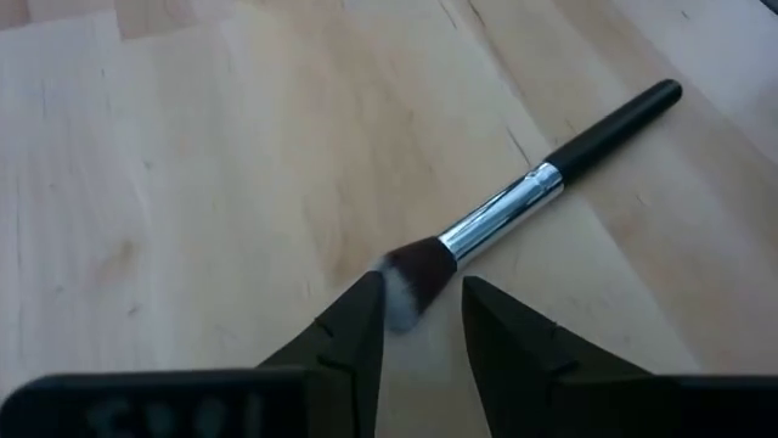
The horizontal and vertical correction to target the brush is 0.3 cm left and 0.6 cm up.
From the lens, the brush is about 11.0 cm away.
